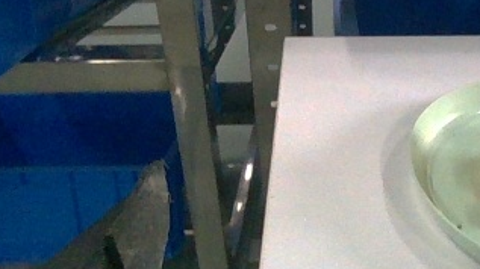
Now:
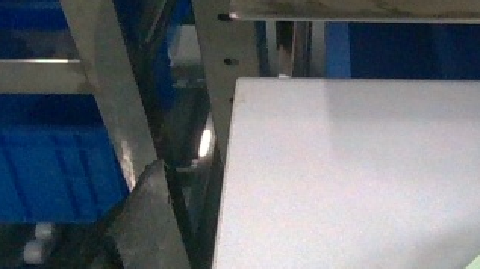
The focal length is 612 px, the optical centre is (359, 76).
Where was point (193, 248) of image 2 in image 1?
[230, 265]
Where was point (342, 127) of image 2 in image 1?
[358, 57]
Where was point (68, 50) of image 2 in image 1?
[155, 54]
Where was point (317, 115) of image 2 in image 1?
[340, 52]
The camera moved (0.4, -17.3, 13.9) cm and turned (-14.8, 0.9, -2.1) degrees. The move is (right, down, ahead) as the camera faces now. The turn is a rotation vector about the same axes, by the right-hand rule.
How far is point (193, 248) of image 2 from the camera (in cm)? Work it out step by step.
In image 1: (230, 265)
Lens distortion: small
Without the rotation = (230, 265) rotated by (14.8, -0.9, 2.1) degrees = (222, 97)
Disparity in y = 97 - 248 = -151 px
Pixels from centre = 97 - 76 = 21 px
Depth = (focal length * move down - pixels from centre * move ahead) / disparity = (612 * (-17.3) - 21 * 13.9) / (-151) = (-10587.6 - 291.9) / (-151) = -10879.5 / (-151) = 72.0 cm
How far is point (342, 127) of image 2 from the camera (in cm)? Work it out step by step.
In image 1: (358, 57)
Lens distortion: small
Without the rotation = (358, 57) rotated by (14.8, -0.9, 2.1) degrees = (352, -106)
Disparity in y = -106 - 127 = -233 px
Pixels from centre = -106 - 76 = -182 px
Depth = (focal length * move down - pixels from centre * move ahead) / disparity = (612 * (-17.3) - (-182) * 13.9) / (-233) = (-10587.6 - (-2529.8)) / (-233) = -8057.8 / (-233) = 34.6 cm
